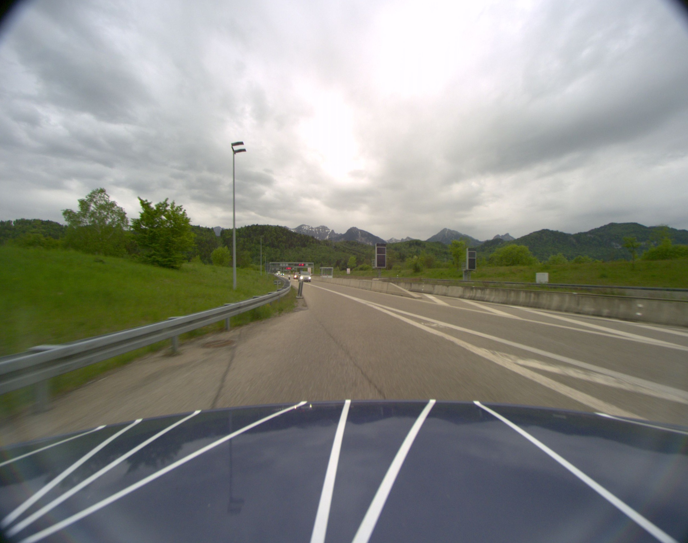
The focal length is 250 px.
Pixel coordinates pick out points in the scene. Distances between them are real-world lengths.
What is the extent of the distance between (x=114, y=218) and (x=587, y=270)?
5770cm

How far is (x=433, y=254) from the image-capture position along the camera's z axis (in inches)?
2623

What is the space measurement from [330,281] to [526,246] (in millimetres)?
41079

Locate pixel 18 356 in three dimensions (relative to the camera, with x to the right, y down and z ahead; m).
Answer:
(-5.65, 1.48, 4.47)

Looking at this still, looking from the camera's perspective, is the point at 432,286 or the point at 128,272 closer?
the point at 128,272

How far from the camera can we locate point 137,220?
67.1ft

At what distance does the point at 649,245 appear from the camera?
34374 mm

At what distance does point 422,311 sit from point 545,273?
28.7 m

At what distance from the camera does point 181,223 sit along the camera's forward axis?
21.7 m

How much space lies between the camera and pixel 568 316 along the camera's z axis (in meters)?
10.4

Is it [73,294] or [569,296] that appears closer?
[73,294]

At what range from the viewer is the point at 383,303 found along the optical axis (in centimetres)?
1377

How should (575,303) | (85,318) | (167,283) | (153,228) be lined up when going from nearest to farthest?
(85,318)
(575,303)
(167,283)
(153,228)

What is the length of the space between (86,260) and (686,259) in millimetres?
54294

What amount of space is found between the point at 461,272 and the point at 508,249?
13586mm

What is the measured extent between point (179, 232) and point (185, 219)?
4.34 ft

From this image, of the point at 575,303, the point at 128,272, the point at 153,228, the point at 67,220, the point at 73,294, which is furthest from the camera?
the point at 67,220

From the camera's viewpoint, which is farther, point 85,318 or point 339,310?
point 339,310

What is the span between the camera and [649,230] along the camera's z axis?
36.5m

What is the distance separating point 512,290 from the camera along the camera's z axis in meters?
14.1

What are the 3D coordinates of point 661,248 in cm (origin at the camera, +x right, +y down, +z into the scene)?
(4272, -300, 3273)

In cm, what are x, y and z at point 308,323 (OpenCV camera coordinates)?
(-112, 169, 813)

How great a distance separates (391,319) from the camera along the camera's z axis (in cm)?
883
